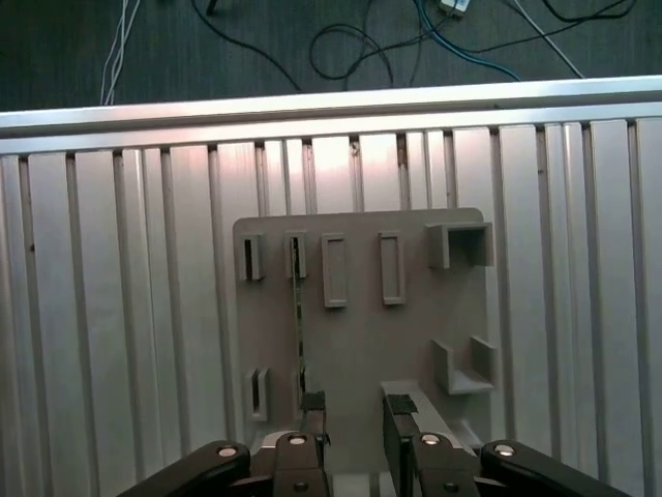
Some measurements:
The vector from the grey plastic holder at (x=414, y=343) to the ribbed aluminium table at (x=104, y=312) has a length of 0.260 m.
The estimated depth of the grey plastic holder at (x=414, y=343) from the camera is 0.338 m.
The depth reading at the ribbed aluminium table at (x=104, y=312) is 0.342 m.
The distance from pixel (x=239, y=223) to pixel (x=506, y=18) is 1.206 m.
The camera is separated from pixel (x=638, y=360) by 0.348 m.
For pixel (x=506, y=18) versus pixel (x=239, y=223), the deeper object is pixel (x=506, y=18).
